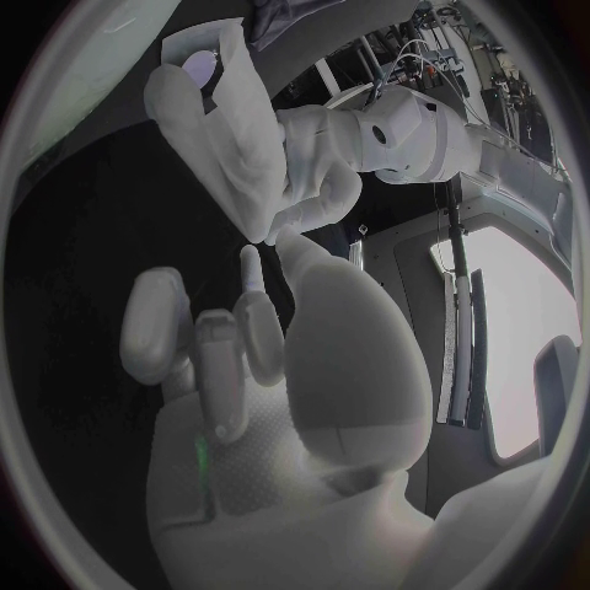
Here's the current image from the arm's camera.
camera depth of point (330, 243) (m): 1.73
viewer distance to point (153, 232) (m): 0.40
point (156, 258) distance from point (417, 284) (m): 2.06
point (435, 323) depth from viewpoint (m): 1.13
